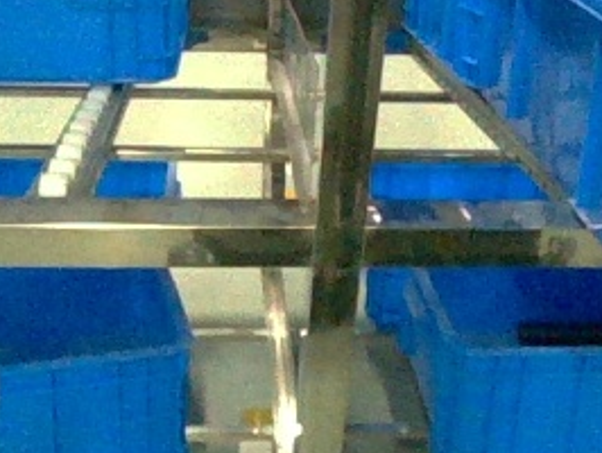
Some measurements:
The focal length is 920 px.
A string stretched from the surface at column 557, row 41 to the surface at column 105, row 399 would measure fifty-five centimetres.
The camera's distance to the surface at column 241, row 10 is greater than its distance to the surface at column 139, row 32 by thirty-nine centimetres.
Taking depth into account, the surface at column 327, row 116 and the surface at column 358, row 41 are seven centimetres apart.
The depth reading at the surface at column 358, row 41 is fifty-nine centimetres.
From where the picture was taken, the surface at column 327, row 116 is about sixty-four centimetres away.
